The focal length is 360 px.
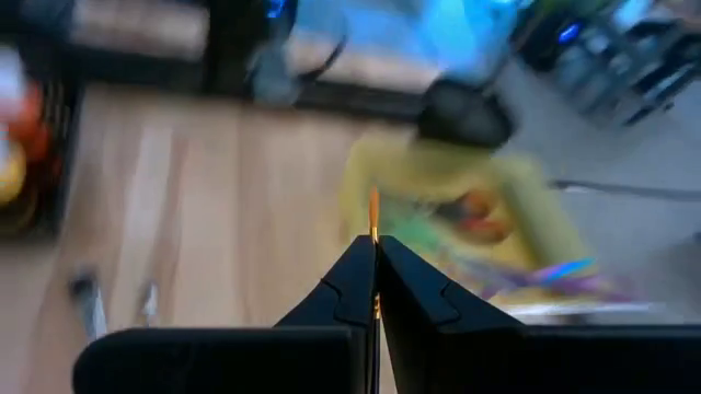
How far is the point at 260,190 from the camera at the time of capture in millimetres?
357

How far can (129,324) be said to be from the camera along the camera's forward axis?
253 mm

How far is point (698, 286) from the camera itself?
2.08 metres

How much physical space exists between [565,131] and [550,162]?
0.52 meters

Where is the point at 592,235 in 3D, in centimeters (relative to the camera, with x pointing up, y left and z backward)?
(-23.4, -138.2, -200.9)

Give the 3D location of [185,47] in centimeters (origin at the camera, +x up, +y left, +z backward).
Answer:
(17.2, 19.1, -41.4)

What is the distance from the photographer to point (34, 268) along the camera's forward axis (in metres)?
0.25

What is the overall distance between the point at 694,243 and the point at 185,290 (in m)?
3.19

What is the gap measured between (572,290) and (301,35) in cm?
46.7

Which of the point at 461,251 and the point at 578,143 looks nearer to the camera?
the point at 461,251

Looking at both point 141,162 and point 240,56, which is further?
point 240,56

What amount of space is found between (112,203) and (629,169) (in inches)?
129.31

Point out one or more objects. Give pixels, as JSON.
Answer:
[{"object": "thin paintbrush", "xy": [372, 220]}]

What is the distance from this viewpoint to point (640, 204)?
2.40 meters

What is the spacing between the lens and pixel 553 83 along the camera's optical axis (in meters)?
3.09

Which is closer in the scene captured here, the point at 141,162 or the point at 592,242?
the point at 141,162

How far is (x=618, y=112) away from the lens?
3095 mm

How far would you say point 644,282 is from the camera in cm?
192.3
